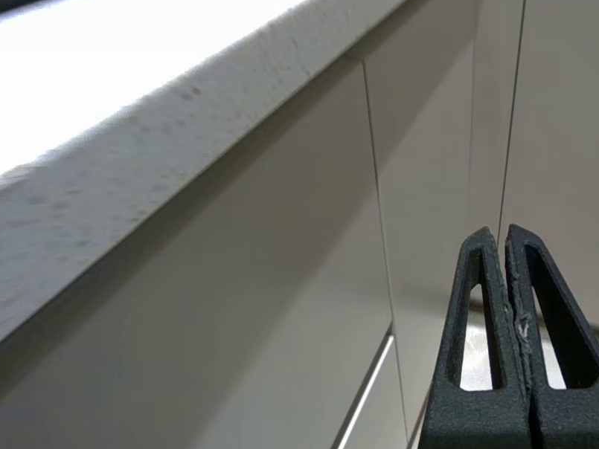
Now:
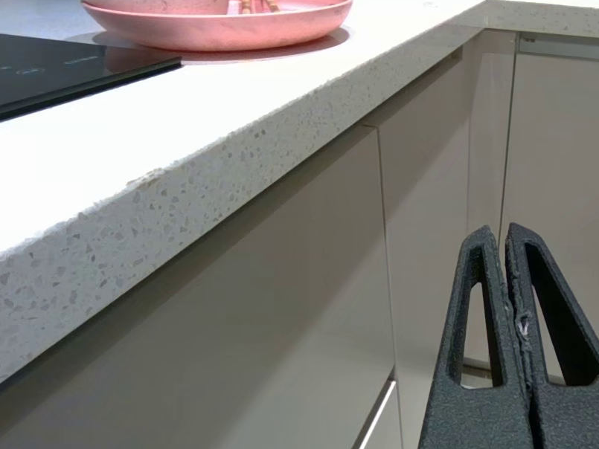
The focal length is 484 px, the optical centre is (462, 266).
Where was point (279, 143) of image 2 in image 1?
[223, 102]
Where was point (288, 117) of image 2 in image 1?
[233, 65]
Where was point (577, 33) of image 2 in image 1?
out of view
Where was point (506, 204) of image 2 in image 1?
[514, 136]
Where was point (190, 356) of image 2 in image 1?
[134, 368]
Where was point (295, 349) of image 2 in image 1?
[273, 329]
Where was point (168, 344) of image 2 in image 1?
[100, 362]
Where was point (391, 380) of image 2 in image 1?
[389, 335]
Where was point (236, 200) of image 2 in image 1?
[165, 186]
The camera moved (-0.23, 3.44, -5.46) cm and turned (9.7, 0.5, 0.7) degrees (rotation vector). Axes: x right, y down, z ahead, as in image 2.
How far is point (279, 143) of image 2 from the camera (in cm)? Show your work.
Same point in image 1: (223, 102)
Lens distortion: small
With the camera's turn undone = (223, 102) rotated by (-9.7, -0.5, -0.7) degrees = (226, 191)
Disparity in x = 226 − 279 = -53 px
Pixels from centre = 226 − 462 = -236 px
Depth = (focal length × move right − pixels from centre × move ahead) ÷ disparity = (484 × (-0.23) − (-236) × (-5.46)) ÷ (-53) = (-111.32 − 1288.56) ÷ (-53) = -1399.88 ÷ (-53) = 26.4 cm
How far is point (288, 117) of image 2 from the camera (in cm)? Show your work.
Same point in image 1: (233, 65)
Lens distortion: small
With the camera's turn undone = (233, 65) rotated by (-9.7, -0.5, -0.7) degrees = (238, 158)
Disparity in x = 238 − 288 = -50 px
Pixels from centre = 238 − 462 = -224 px
Depth = (focal length × move right − pixels from centre × move ahead) ÷ disparity = (484 × (-0.23) − (-224) × (-5.46)) ÷ (-50) = (-111.32 − 1223.04) ÷ (-50) = -1334.36 ÷ (-50) = 26.7 cm
